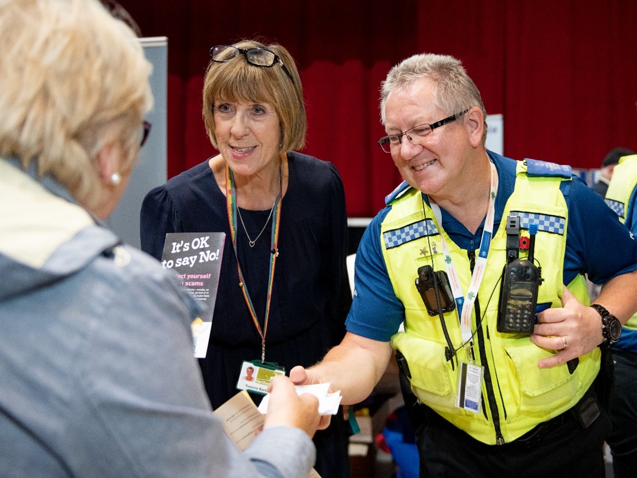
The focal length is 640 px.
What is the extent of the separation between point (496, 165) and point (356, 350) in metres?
0.72

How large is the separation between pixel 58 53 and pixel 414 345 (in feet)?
4.40

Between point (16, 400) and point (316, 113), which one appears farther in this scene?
point (316, 113)

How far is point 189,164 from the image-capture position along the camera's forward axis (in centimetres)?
594

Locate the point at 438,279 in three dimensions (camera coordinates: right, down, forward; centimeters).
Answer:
(34, 11, 182)

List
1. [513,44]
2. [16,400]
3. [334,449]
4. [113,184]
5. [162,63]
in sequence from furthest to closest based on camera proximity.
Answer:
[513,44], [162,63], [334,449], [113,184], [16,400]

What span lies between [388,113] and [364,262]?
47 centimetres

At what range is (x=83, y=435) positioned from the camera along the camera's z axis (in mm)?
790

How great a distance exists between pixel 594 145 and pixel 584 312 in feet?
12.1

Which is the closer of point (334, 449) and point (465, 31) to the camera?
point (334, 449)

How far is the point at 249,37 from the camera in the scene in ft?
18.2

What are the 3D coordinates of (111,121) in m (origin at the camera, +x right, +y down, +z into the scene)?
(-0.30, -0.17, 0.93)

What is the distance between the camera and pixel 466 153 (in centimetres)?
190

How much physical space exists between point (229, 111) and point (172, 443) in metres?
1.61

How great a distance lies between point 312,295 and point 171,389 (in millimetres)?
1431

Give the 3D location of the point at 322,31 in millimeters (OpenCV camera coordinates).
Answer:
(35, -1744, 5418)

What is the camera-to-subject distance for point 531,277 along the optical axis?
174 centimetres

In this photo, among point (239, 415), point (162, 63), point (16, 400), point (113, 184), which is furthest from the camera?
point (162, 63)

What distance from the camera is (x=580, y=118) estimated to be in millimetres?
5037

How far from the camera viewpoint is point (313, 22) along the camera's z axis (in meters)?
5.41

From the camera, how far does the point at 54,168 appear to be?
2.86 ft

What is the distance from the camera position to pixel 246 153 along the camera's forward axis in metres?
2.24

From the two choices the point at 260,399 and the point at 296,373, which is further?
the point at 260,399
